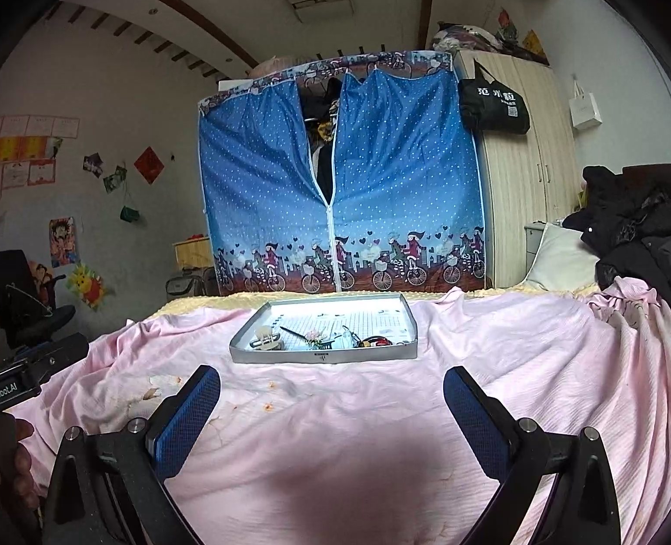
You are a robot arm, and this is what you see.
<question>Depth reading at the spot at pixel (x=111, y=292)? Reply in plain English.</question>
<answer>The depth is 1.69 m.</answer>
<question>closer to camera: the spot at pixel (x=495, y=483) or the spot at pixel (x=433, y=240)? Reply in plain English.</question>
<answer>Going with the spot at pixel (x=495, y=483).</answer>
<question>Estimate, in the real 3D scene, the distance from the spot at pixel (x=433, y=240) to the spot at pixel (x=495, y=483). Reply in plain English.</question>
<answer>~1.17 m</answer>
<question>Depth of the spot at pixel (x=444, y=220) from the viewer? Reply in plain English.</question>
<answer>I'd estimate 1.19 m.</answer>
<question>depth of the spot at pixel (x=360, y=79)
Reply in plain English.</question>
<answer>I'd say 1.18 m.</answer>
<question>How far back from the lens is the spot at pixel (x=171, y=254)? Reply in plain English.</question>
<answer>I'd say 2.46 m.</answer>
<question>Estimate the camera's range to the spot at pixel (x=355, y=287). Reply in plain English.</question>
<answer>That's 1.35 m.</answer>
